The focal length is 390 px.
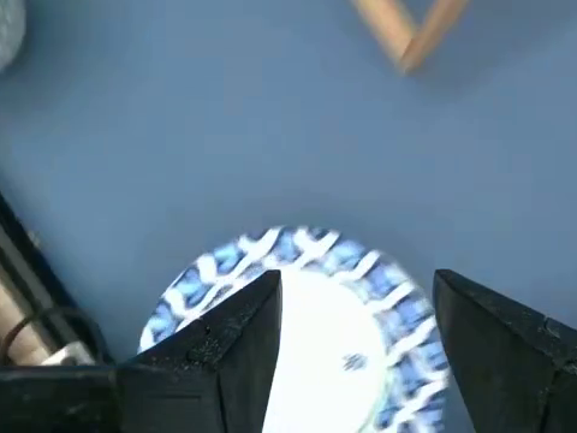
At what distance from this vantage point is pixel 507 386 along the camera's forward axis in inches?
2.68

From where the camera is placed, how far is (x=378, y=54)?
0.920ft

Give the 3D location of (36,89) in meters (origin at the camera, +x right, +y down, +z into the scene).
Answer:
(-0.173, -0.088, 0.285)

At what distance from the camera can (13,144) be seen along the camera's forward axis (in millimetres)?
286

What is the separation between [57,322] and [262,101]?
0.209 meters

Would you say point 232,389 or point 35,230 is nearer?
point 232,389

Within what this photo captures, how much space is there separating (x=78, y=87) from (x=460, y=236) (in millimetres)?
294

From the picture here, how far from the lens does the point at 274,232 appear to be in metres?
0.268

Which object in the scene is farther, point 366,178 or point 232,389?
point 366,178

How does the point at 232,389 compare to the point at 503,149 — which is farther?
the point at 503,149

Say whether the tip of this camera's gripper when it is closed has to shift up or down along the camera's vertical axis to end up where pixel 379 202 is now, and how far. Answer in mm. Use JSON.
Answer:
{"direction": "up", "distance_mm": 30}

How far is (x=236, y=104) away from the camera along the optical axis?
0.929 ft

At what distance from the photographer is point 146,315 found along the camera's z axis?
0.939 feet

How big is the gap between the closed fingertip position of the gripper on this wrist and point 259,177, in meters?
0.187

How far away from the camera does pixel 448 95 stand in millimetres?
280

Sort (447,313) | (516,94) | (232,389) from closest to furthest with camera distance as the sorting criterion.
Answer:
(232,389)
(447,313)
(516,94)

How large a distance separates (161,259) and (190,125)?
0.097m

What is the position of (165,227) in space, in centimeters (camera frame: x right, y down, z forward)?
(-8.6, 0.8, 28.5)

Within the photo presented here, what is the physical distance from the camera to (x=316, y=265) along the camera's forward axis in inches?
10.16

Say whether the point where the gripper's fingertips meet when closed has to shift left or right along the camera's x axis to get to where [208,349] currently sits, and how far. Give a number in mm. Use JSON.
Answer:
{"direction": "left", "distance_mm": 33}

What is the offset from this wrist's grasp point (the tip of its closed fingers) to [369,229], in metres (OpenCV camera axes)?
(0.040, -0.011, 0.175)

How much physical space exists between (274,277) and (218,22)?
24.2 cm

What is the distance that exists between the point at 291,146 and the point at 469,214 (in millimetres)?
142

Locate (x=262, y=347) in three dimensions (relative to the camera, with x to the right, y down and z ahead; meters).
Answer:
(-0.005, 0.028, 0.083)

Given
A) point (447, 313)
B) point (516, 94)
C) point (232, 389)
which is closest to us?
point (232, 389)

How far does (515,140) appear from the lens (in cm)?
27.9

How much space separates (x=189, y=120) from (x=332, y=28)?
12.3cm
